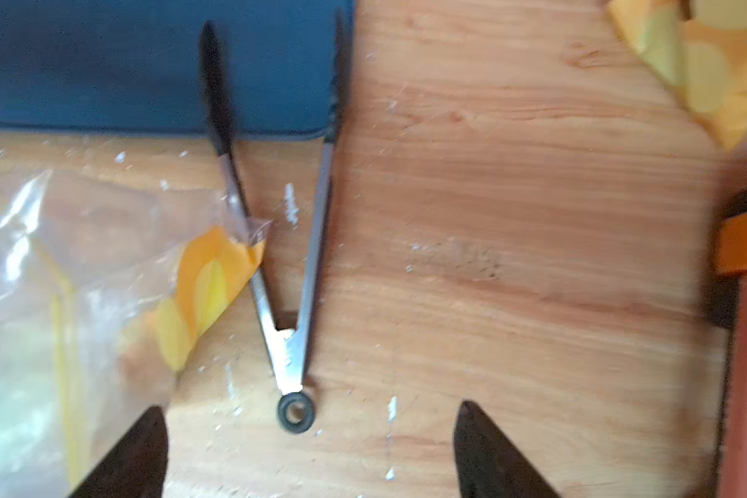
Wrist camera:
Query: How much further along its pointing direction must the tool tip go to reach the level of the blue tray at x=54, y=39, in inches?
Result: 11.9 inches
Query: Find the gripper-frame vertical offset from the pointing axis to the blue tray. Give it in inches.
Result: Up 1.4 inches
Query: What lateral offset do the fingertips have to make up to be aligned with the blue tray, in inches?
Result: Left 8.7 inches
